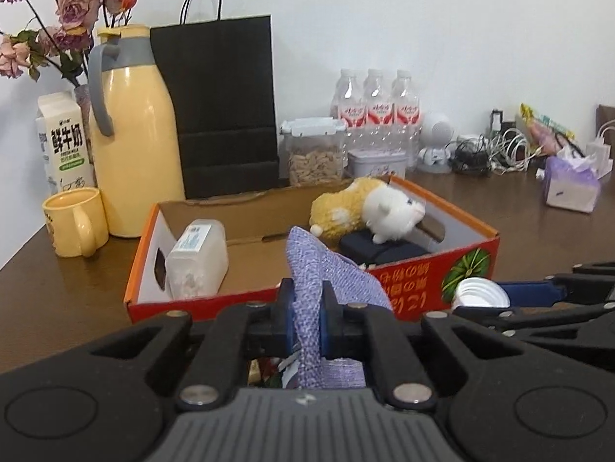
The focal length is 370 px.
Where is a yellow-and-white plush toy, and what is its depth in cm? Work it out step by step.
Pixel: (335, 214)
Edges: (339, 192), (360, 229)
Size in pixels = √((360 - 339)² + (229 - 192)²) = 43 px
Real size ≈ 5.2 cm
Distance from the camera = focal length × real size / size in pixels = 370 × 5.2 / 43 = 44.7 cm
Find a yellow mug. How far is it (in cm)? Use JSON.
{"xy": [75, 217], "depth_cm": 41.1}
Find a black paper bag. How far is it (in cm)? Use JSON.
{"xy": [216, 67], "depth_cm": 59.1}
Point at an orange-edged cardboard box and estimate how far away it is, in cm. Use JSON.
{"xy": [259, 221], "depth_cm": 47.6}
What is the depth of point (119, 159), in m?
0.463
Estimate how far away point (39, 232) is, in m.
0.517
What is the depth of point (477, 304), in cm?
22.6
